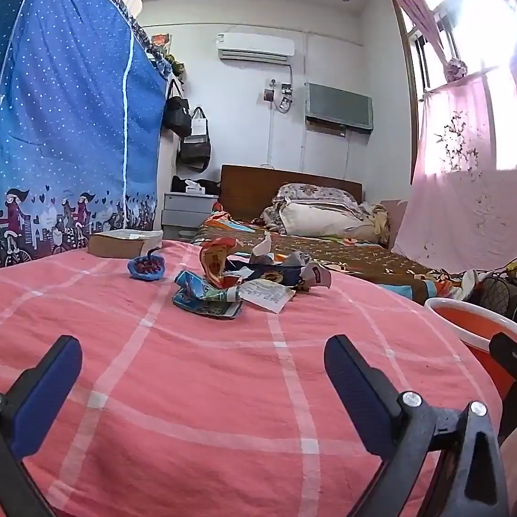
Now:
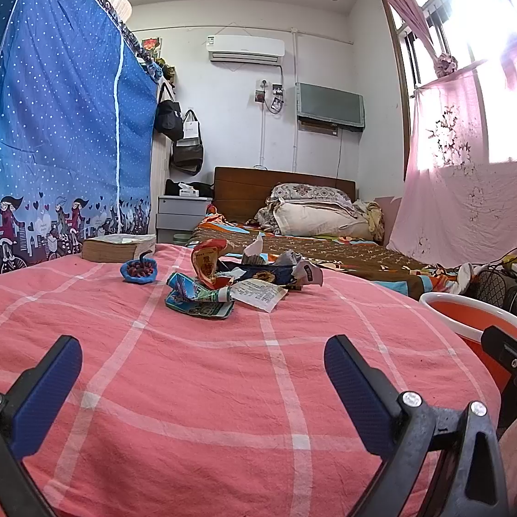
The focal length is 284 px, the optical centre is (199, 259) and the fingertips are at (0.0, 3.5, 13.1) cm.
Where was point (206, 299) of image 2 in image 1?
[215, 298]
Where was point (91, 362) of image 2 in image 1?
[99, 360]
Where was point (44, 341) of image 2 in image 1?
[50, 338]
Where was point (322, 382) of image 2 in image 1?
[331, 386]
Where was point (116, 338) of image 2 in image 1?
[123, 336]
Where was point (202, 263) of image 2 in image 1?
[211, 261]
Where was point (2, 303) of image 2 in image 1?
[7, 297]
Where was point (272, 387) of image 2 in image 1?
[281, 389]
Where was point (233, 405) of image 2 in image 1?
[242, 408]
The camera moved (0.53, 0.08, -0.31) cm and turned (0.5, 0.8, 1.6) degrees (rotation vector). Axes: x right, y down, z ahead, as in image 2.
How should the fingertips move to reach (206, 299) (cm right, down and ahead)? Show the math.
Same point in image 1: (215, 298)
Lens distortion: small
With the camera's turn undone = (215, 298) rotated by (-0.5, -0.8, -1.6) degrees = (212, 300)
Disparity in x = 212 - 206 = 6 px, too small to triangulate
Estimated depth ≈ 26.1 cm
Right of the camera = (x - centre x) × depth / focal length = (206 - 199) × 26.1 / 284 = 0.6 cm
Down from the camera = (y - centre y) × depth / focal length = (299 - 259) × 26.1 / 284 = 3.7 cm
From the fingertips = (right, down, depth) - fingertips = (0.6, 3.7, 26.1) - (0.0, 3.5, 13.1) = (0.6, 0.2, 13.0) cm
If I closed now, would that point be between the fingertips? no
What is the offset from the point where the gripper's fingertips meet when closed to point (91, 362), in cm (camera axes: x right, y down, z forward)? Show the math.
Same point in image 1: (99, 360)
Lens distortion: too large to triangulate
Estimated depth ≈ 15.3 cm
Right of the camera ≈ -6.4 cm
Down from the camera ≈ 6.2 cm
From the fingertips = (right, down, depth) - fingertips = (-6.4, 6.2, 15.3) - (0.0, 3.5, 13.1) = (-6.4, 2.7, 2.2) cm
If I closed now, would that point be between the fingertips? no
